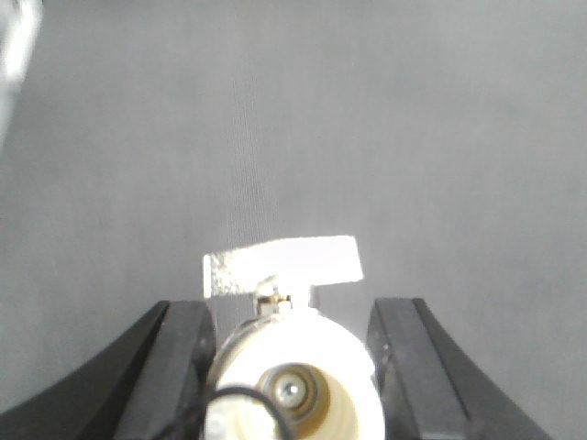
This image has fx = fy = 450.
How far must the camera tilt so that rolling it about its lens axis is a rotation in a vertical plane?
57 deg
